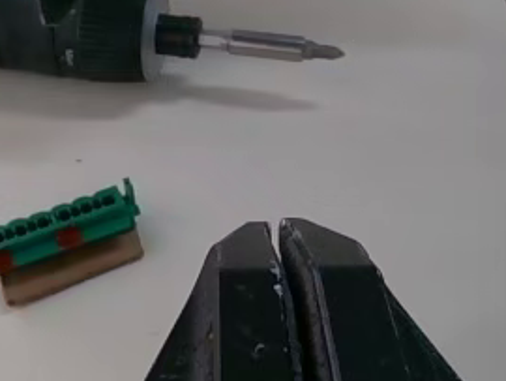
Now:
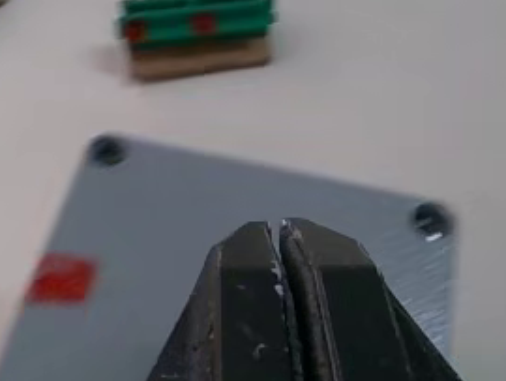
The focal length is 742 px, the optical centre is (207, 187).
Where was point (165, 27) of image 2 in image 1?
[32, 249]
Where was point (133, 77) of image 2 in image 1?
[9, 303]
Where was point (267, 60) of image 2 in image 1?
[141, 254]
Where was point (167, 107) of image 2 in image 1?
[50, 328]
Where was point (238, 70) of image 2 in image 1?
[114, 270]
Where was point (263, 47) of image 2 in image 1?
[134, 242]
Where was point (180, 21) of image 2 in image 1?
[45, 240]
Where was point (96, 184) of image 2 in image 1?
out of view
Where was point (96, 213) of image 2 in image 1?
out of view
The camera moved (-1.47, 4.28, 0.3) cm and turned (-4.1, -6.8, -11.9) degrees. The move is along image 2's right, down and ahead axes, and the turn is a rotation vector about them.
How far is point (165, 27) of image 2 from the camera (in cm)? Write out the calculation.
In image 1: (32, 249)
Lens distortion: small
With the camera's turn undone = (32, 249) rotated by (4.1, 6.8, 11.9) degrees = (119, 168)
Parallax in y = 168 - 27 = 141 px
Pixels from centre = 168 - 187 = -19 px
Depth = (focal length · move down - pixels from centre · move ahead) / parallax = (742 · 4.28 - (-19) · 0.3) / 141 = (3175.76 - (-5.7)) / 141 = 3181.46 / 141 = 22.6 cm
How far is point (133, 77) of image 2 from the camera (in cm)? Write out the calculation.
In image 1: (9, 303)
Lens distortion: small
With the camera's turn undone = (9, 303) rotated by (4.1, 6.8, 11.9) degrees = (88, 214)
Parallax in y = 214 - 77 = 137 px
Pixels from centre = 214 - 187 = 27 px
Depth = (focal length · move down - pixels from centre · move ahead) / parallax = (742 · 4.28 - 27 · 0.3) / 137 = (3175.76 - 8.1) / 137 = 3167.66 / 137 = 23.1 cm
